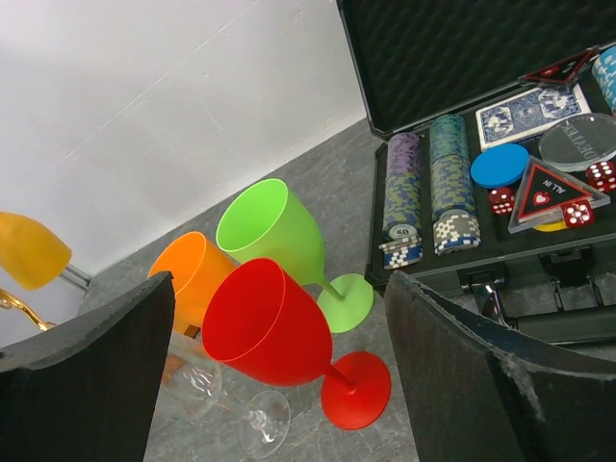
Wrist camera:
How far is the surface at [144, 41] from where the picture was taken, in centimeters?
It's roughly 62.3 centimeters from the lens.
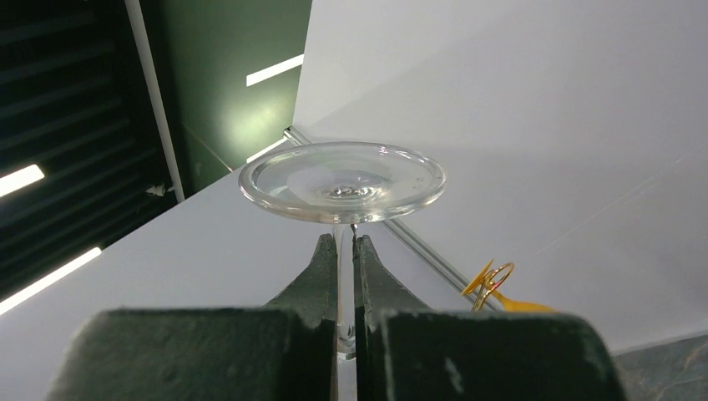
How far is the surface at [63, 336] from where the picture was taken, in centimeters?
It's roughly 69.5 centimeters from the lens.
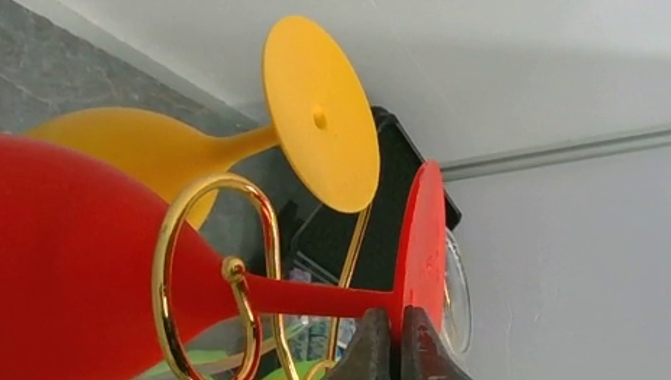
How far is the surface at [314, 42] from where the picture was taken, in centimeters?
It's roughly 24.6 centimeters from the lens.
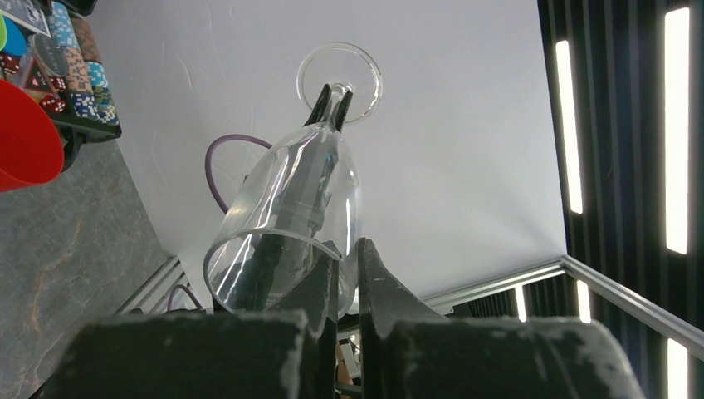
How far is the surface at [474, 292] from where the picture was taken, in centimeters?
It's roughly 89.6 centimeters from the lens.
